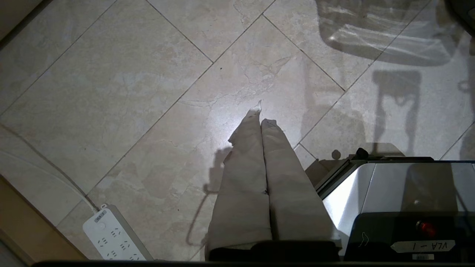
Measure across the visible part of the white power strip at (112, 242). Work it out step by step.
Actual span ≈ 10.4 cm
Edge pixels: (99, 252), (131, 229)
Apparent span = √((131 − 99)² + (252 − 229)²) = 39 px
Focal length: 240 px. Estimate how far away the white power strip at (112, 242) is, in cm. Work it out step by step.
Depth = focal length × actual span / apparent span = 240 × 10.4 / 39 = 64.0 cm
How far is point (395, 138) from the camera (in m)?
0.708
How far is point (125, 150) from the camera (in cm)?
70.5
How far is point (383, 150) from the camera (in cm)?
70.7
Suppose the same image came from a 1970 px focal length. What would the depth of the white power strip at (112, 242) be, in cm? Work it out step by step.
Depth = focal length × actual span / apparent span = 1970 × 10.4 / 39 = 525.3 cm
